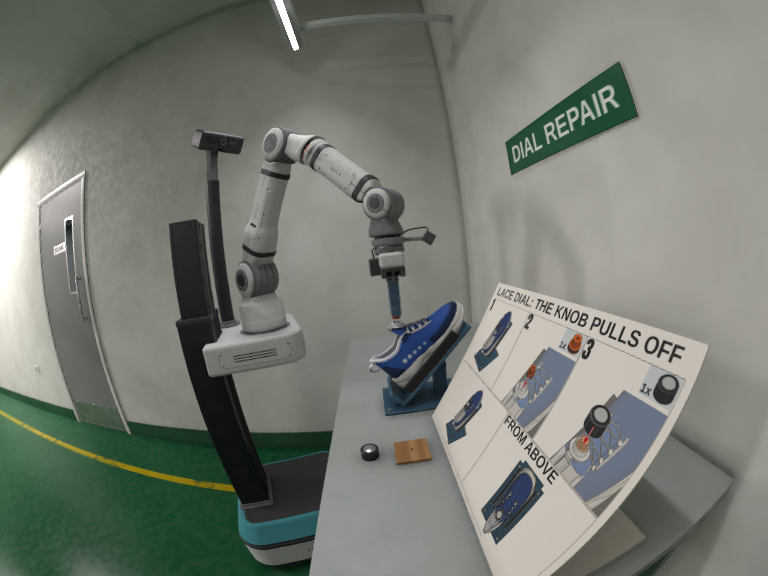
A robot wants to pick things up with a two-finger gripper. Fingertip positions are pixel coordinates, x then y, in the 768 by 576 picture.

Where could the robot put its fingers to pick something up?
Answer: [[355, 457], [385, 452]]

